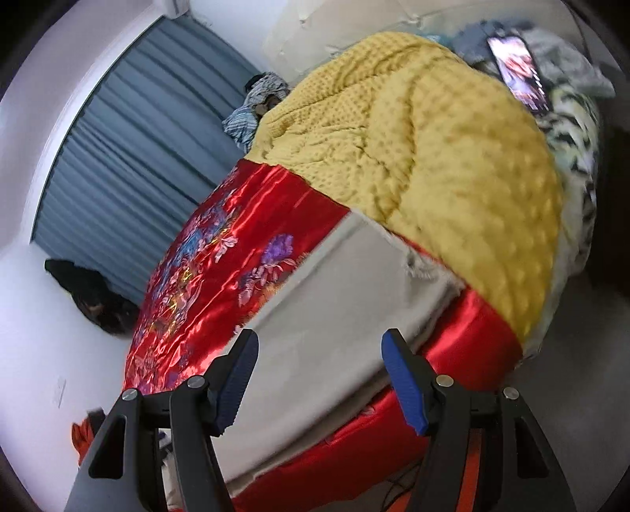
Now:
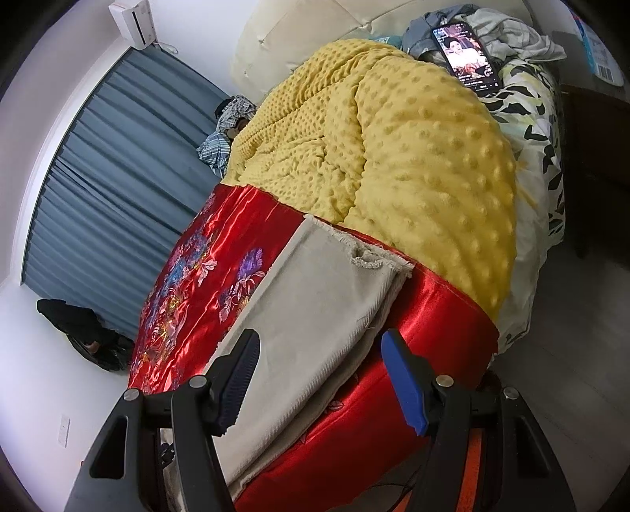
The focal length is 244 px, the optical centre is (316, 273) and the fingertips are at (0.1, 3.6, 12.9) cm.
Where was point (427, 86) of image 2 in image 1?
[492, 103]
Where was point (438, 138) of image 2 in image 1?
[499, 160]
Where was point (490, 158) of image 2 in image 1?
[544, 191]
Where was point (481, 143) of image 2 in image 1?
[538, 172]
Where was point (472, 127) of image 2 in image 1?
[531, 154]
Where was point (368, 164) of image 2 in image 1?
[418, 168]
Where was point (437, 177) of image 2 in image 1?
[494, 200]
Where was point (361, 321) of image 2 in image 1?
[409, 330]
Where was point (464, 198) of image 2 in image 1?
[517, 227]
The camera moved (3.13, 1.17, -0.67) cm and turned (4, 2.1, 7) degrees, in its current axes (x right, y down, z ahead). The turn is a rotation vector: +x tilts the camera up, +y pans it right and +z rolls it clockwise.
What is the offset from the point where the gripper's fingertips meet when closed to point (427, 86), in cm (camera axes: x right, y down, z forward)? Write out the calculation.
In image 1: (492, 103)
Lens distortion: too large to triangulate
Depth ~ 15.5 cm
Right of the camera ~ 10.0 cm
Down from the camera ~ -17.0 cm
From the fingertips = (right, down, depth) - fingertips = (10.0, -17.0, 15.5) - (0.1, 3.6, 12.9) = (9.9, -20.6, 2.6) cm
If I closed now, would that point be between the fingertips? no
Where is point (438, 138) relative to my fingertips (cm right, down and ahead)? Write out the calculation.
In image 1: (499, 160)
Lens distortion: too large to triangulate
Depth ~ 15.5 cm
Right of the camera ~ 9.7 cm
Down from the camera ~ -10.7 cm
From the fingertips = (right, down, depth) - fingertips = (9.7, -10.7, 15.5) - (0.1, 3.6, 12.9) = (9.6, -14.3, 2.6) cm
If I closed now, would that point be between the fingertips? no
